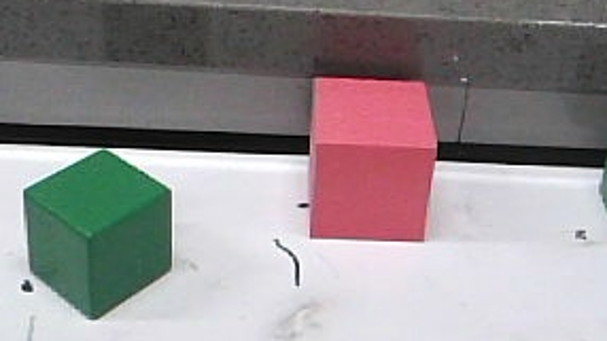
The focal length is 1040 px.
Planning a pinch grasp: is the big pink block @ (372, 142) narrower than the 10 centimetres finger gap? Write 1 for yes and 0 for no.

1

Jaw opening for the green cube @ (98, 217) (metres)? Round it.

0.07 metres

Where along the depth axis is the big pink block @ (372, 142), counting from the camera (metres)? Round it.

0.50 metres

